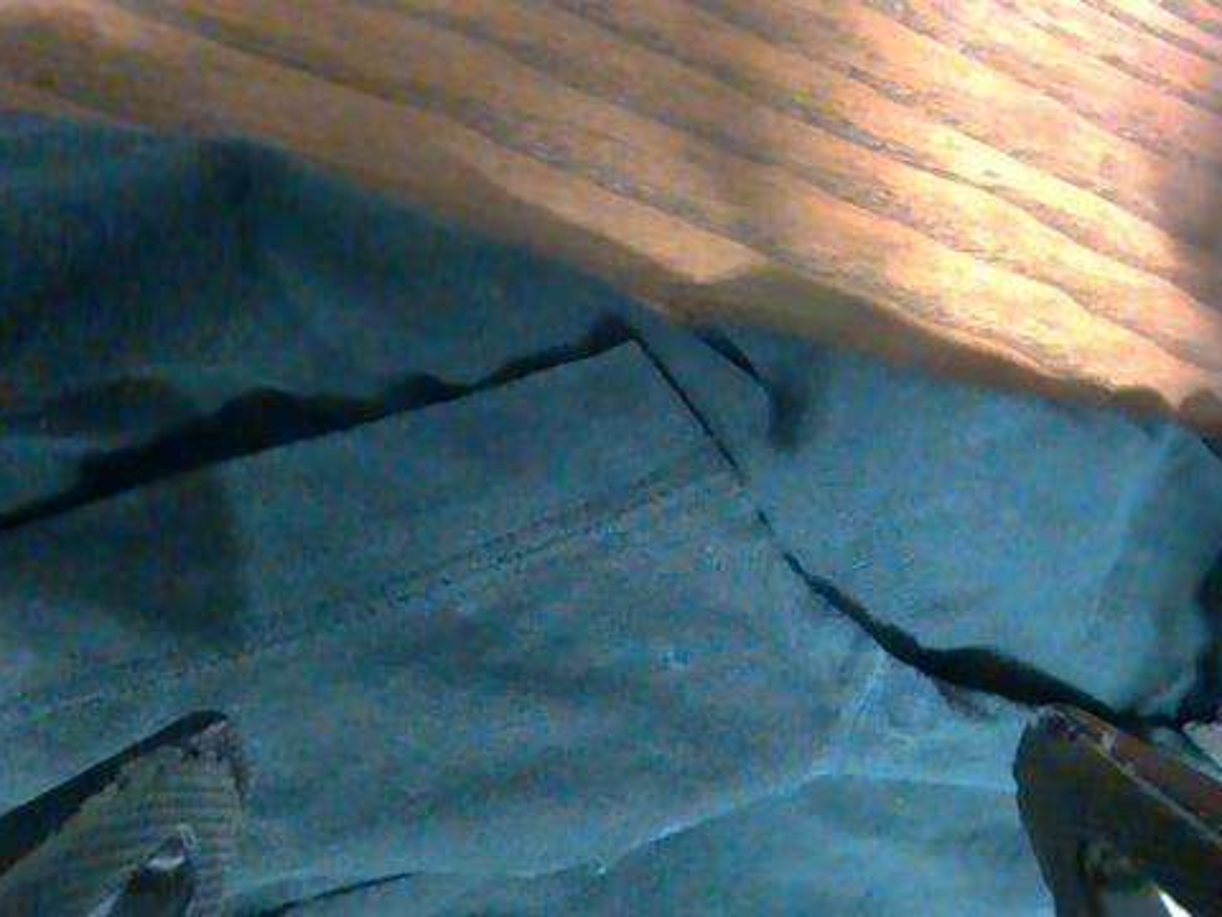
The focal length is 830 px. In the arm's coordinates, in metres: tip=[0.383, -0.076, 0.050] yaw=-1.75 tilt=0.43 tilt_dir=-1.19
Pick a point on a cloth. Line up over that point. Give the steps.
Cloth: at (625, 589)
Spot straight below the gripper: (533, 606)
Gap right in the picture ≈ 0.015 m
Gap up in the picture ≈ 0.002 m
Picture right, in the arm's axes = (cos(yaw), sin(yaw)) = (cos(-1.75), sin(-1.75)) = (-0.178, -0.984)
Picture up, in the arm's axes = (-sin(yaw), cos(yaw)) = (0.984, -0.178)
Move = gap right * picture right + gap up * picture up = 0.015 * (-0.178, -0.984) + 0.002 * (0.984, -0.178) = (-0.001, -0.015) m
Goal = tip + move = (0.383, -0.076) + (-0.001, -0.015) = (0.382, -0.091) m
Distance to move = sqrt((-0.001)^2 + (-0.015)^2) = 0.015 m
Lined up before the move (within 0.02 m)? 0.015 < 0.02, so yes
